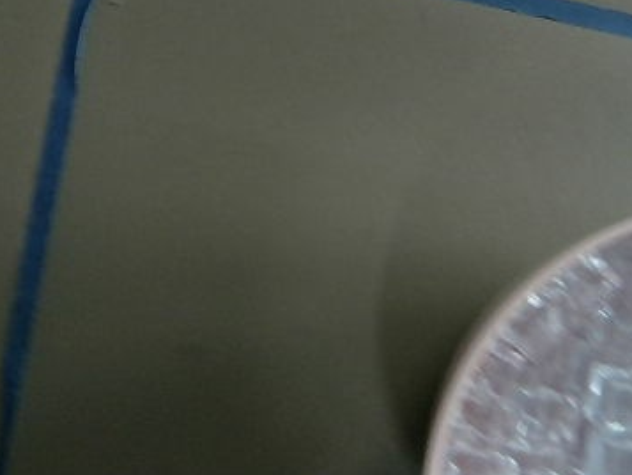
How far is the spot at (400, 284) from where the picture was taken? 0.353 meters.
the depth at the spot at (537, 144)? 0.349 meters.
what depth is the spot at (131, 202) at 0.349 meters.
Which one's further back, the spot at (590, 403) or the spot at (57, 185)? The spot at (57, 185).
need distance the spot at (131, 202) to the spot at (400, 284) 0.119 meters.
